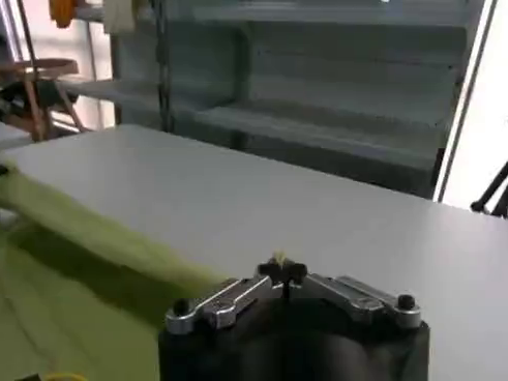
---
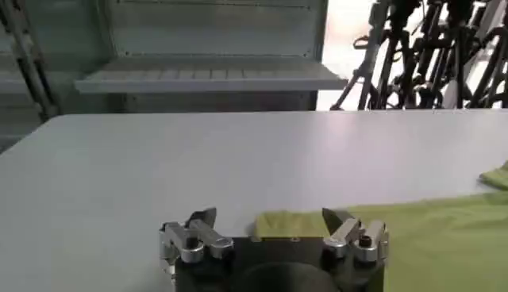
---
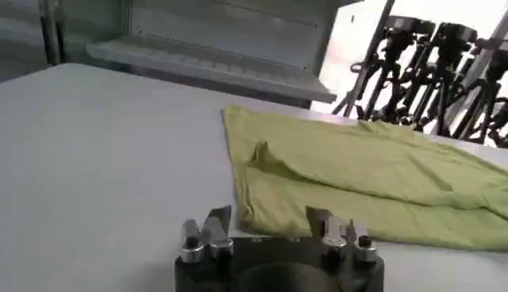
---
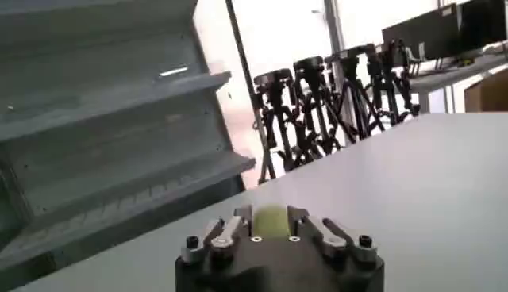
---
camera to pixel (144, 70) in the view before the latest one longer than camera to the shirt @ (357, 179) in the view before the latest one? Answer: Yes.
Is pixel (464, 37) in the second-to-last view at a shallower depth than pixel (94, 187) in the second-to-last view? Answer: No.
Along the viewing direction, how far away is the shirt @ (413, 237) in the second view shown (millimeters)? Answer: Around 231 mm.
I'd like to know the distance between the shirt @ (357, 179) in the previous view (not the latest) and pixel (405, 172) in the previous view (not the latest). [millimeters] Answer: Around 103 mm.
